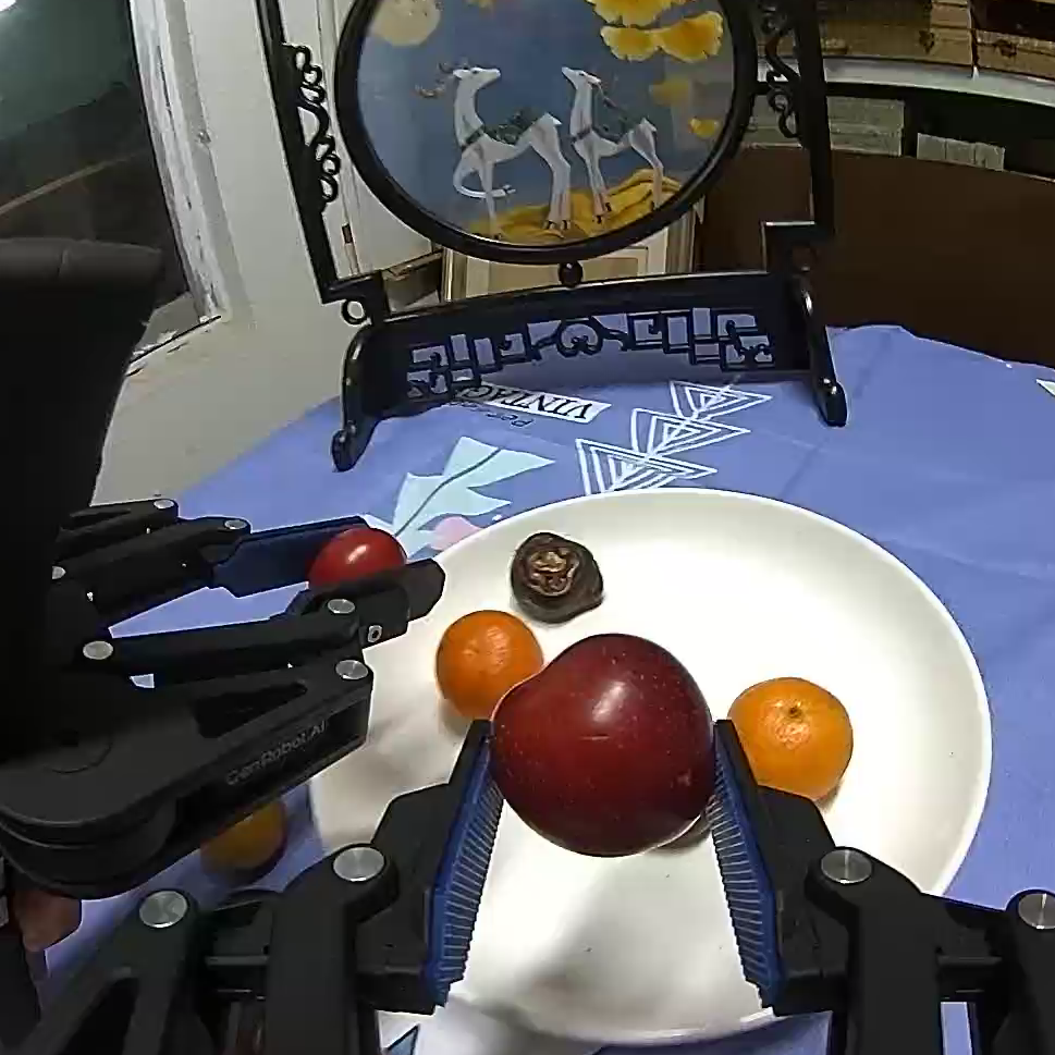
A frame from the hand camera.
### Not the length, the width: how wide is the dark brown wrinkled chestnut-like fruit? A rough figure will do.
4 cm

### Compare the large dark red apple with the dark brown wrinkled chestnut-like fruit: which one is closer to the camera?
the large dark red apple

### Length of the straight line joining the dark brown wrinkled chestnut-like fruit @ (556, 574) and the large dark red apple @ (603, 740)? A rough figure will do.
21 cm

